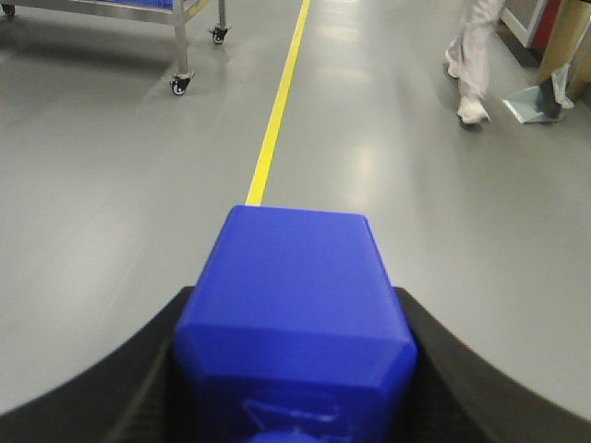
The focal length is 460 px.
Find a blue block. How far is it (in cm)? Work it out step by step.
Pixel: (294, 341)
Edge pixels: (178, 324), (406, 324)
Size in the image = 406 - 178 = 228 px
Physical size: about 4.5 cm
Distance = focal length * physical size / size in the image = 460 * 4.5 / 228 = 9.1 cm
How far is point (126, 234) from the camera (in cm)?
151.1
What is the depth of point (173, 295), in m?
1.333
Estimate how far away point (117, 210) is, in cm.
159.8
